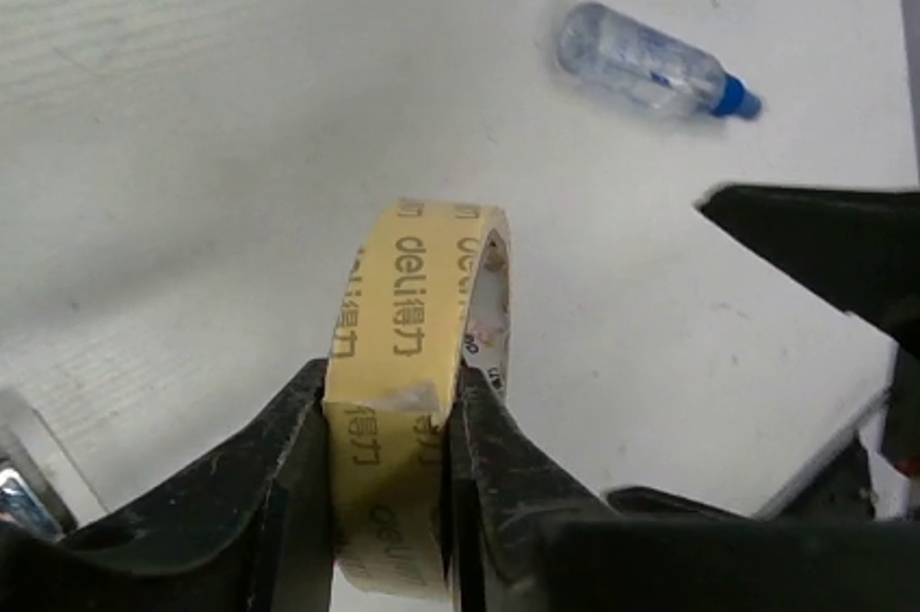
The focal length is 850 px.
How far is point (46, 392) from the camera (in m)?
0.268
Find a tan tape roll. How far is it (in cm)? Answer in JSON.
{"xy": [427, 306], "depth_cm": 12.0}
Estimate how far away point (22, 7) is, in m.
0.250
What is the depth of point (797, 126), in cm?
49.6
